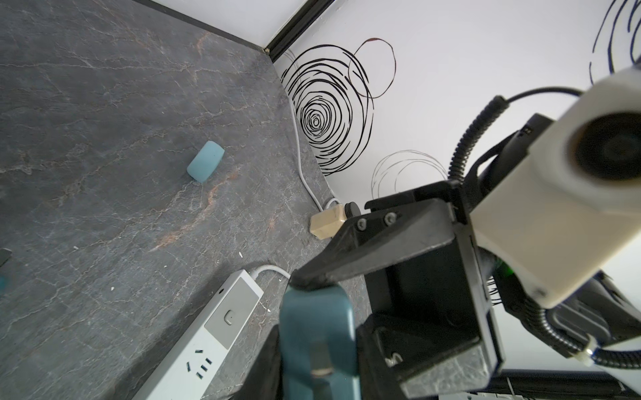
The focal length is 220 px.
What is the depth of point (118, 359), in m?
0.198
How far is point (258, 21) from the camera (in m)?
0.523
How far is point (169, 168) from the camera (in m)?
0.289
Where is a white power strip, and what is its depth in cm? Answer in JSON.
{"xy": [181, 378], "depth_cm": 20.3}
